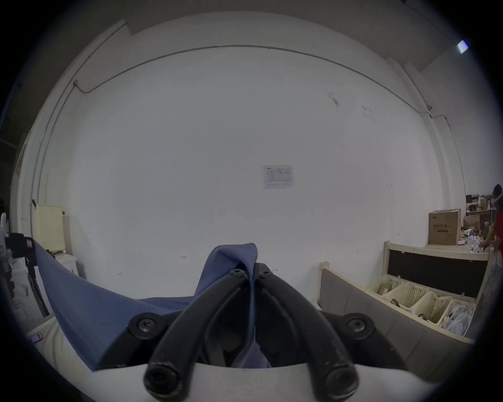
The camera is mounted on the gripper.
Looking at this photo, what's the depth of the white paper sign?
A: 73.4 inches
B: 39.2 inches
B
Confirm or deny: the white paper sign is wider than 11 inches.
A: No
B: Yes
A
